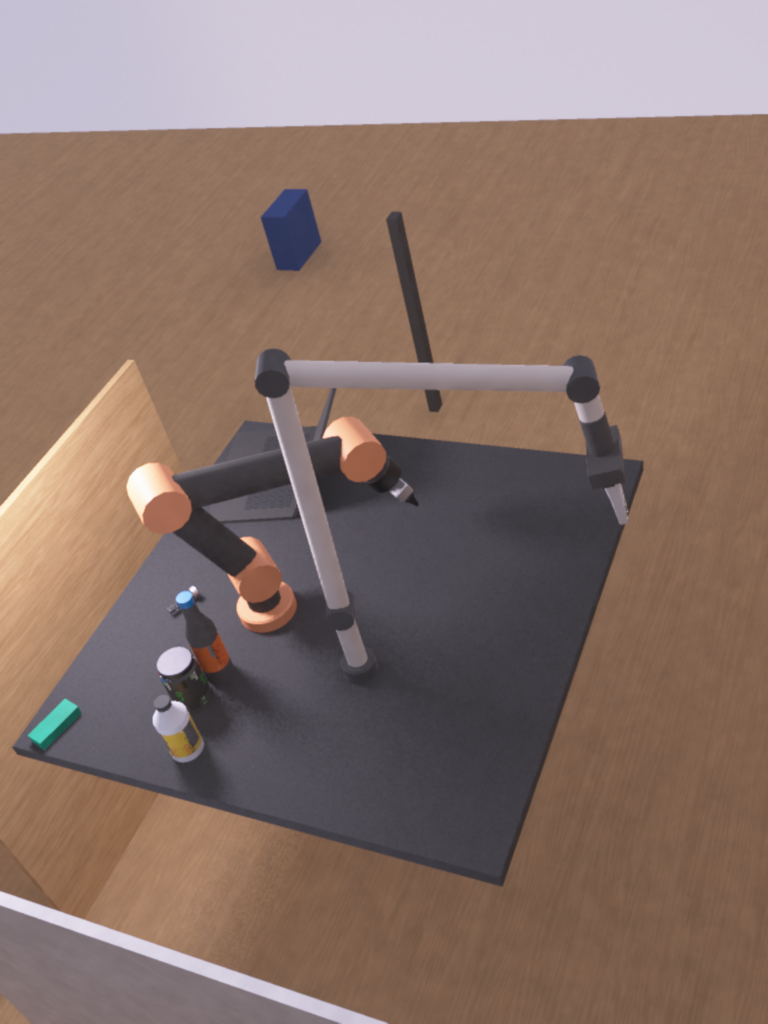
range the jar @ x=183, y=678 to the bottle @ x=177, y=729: 0.12m
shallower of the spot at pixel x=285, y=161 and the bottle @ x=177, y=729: the bottle @ x=177, y=729
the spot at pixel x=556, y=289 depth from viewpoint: 4.70m
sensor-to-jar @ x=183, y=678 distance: 2.11m
